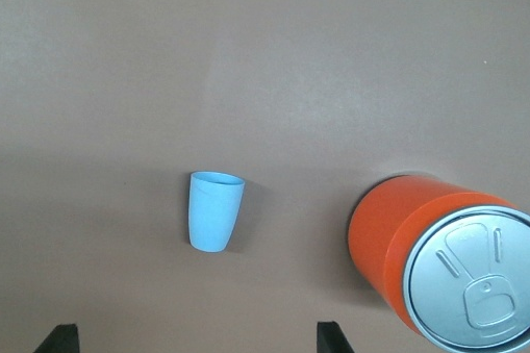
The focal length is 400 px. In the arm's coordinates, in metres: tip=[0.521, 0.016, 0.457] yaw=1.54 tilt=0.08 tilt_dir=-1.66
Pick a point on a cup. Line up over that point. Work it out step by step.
Cup: pixel (217, 192)
Spot straight below the gripper: (238, 192)
Gap right in the image: about -0.029 m
Gap up in the image: about 0.002 m
Image right, in the arm's axes = (cos(yaw), sin(yaw)) = (cos(1.54), sin(1.54)) = (0.031, 1.000)
Image up, in the arm's axes = (-sin(yaw), cos(yaw)) = (-1.000, 0.031)
Move = gap right * image right + gap up * image up = -0.029 * (0.031, 1.000) + 0.002 * (-1.000, 0.031) = (-0.003, -0.029) m
Goal = tip + move = (0.521, 0.016) + (-0.003, -0.029) = (0.518, -0.013) m
Length of the move = sqrt((-0.003)^2 + (-0.029)^2) = 0.029 m
Lined up before the move (within 0.02 m)? 0.029 >= 0.02, so no
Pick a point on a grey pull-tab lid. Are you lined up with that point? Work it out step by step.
Grey pull-tab lid: pixel (480, 270)
Spot straight below the gripper: (238, 192)
Gap right in the image: about 0.256 m
Gap up in the image: about -0.061 m
Image right, in the arm's axes = (cos(yaw), sin(yaw)) = (cos(1.54), sin(1.54)) = (0.031, 1.000)
Image up, in the arm's axes = (-sin(yaw), cos(yaw)) = (-1.000, 0.031)
Move = gap right * image right + gap up * image up = 0.256 * (0.031, 1.000) + (-0.061) * (-1.000, 0.031) = (0.069, 0.254) m
Goal = tip + move = (0.521, 0.016) + (0.069, 0.254) = (0.590, 0.270) m
Length of the move = sqrt(0.069^2 + 0.254^2) = 0.263 m
Lined up (within 0.02 m)? 0.263 >= 0.02, so no
